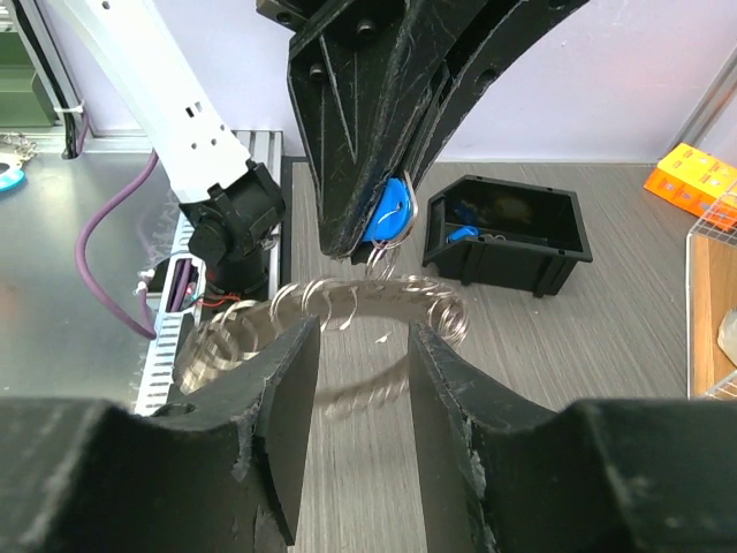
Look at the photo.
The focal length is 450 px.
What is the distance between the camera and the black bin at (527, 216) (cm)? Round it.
~59 centimetres
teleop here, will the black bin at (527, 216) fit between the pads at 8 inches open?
yes
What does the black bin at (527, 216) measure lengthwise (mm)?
~187 millimetres
